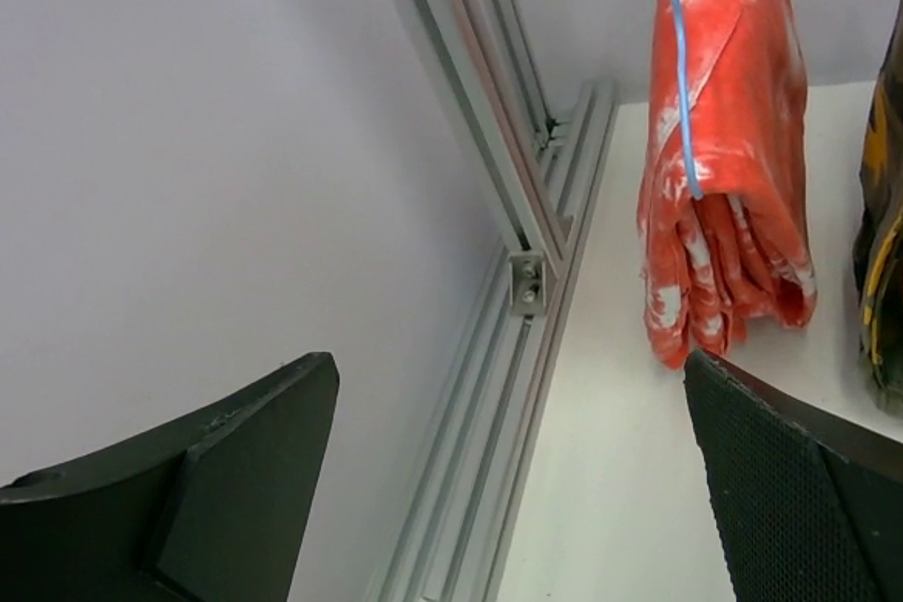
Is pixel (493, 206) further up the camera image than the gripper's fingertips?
Yes
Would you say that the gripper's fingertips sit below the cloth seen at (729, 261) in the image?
Yes
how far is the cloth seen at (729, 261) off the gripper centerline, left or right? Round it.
Right by 14 centimetres
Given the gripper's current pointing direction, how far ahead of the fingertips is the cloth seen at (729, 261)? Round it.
Approx. 17 centimetres
